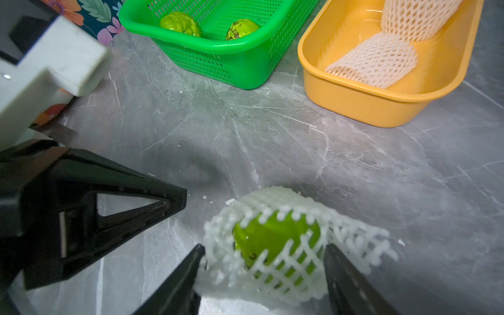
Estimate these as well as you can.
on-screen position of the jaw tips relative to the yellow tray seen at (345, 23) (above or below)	below
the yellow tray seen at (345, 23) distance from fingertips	36.1 centimeters
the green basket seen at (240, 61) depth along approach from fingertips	18.3 centimeters
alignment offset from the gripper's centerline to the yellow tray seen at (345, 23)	14.3 centimeters right; 13.9 centimeters up
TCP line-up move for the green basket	2.6 centimeters left; 8.5 centimeters up
